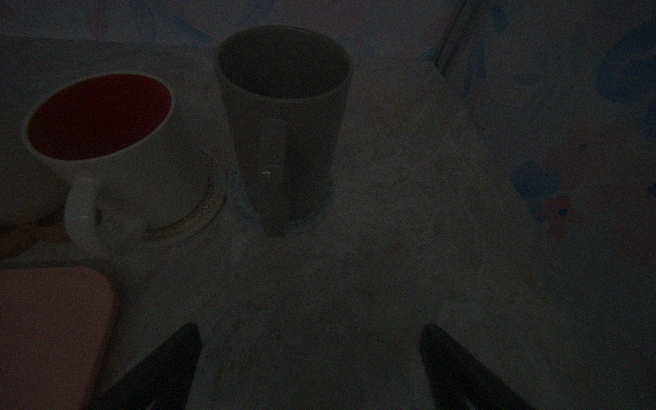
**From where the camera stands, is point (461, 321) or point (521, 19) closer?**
The nearer to the camera, of point (461, 321) and point (521, 19), is point (461, 321).

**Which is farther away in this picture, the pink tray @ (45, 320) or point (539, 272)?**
Of the pink tray @ (45, 320) and point (539, 272), the camera is farther from point (539, 272).

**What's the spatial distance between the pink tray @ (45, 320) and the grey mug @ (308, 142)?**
Measured in 3D, the distance from the pink tray @ (45, 320) to the grey mug @ (308, 142) is 21.4 centimeters.

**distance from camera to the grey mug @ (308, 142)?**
The depth at the grey mug @ (308, 142) is 13.8 centimeters.

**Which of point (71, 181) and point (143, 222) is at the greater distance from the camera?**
Looking at point (71, 181) and point (143, 222), the one further back is point (143, 222).

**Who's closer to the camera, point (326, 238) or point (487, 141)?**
Between point (487, 141) and point (326, 238), the nearer to the camera turns out to be point (326, 238).

